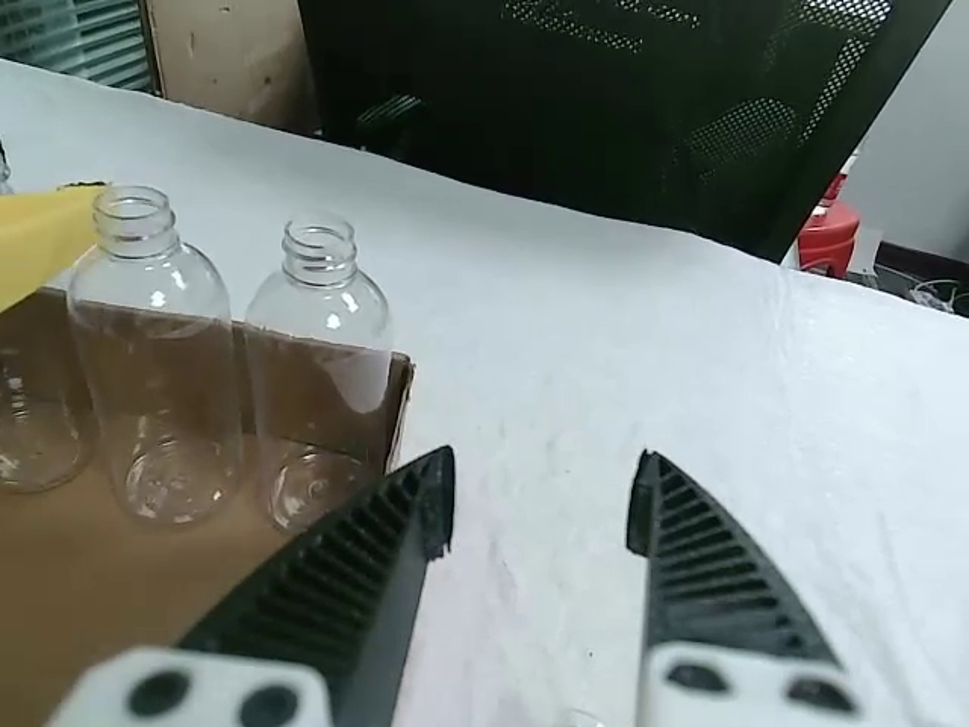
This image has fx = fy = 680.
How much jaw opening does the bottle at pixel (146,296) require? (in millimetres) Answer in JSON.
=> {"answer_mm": 41}
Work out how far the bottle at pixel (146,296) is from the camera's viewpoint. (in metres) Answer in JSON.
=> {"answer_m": 0.182}
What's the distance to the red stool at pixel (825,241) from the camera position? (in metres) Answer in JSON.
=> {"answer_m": 1.256}
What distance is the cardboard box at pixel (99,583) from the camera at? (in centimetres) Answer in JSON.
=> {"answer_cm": 21.2}
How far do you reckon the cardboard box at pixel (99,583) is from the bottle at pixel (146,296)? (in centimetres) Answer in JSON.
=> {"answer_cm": 9.6}
